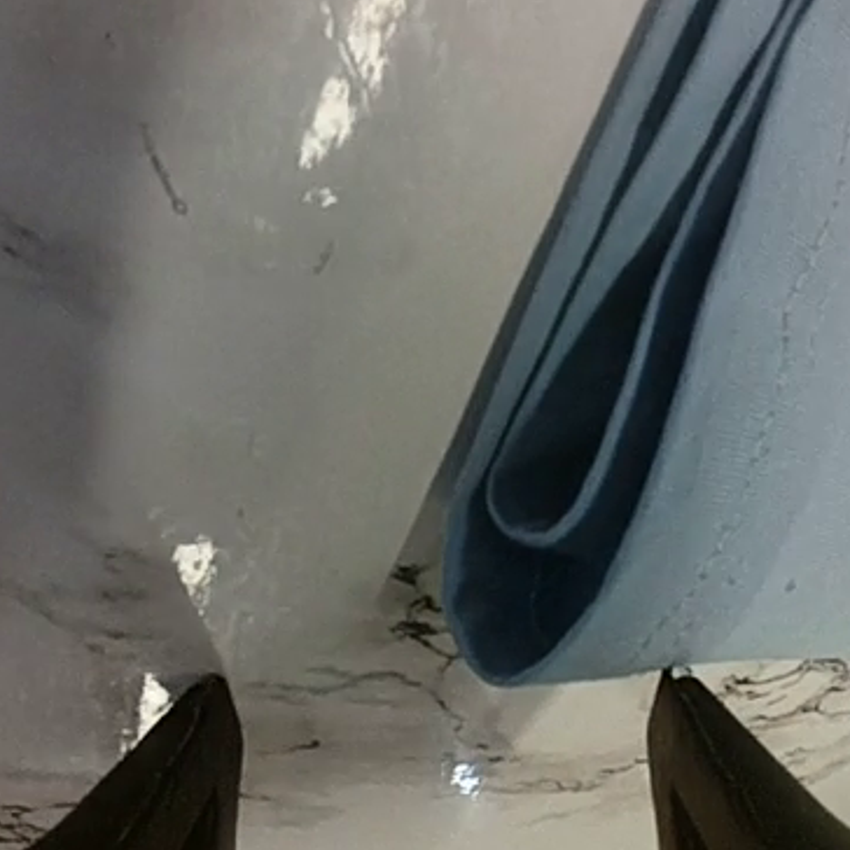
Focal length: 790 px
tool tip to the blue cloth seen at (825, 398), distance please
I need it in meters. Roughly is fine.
0.07m
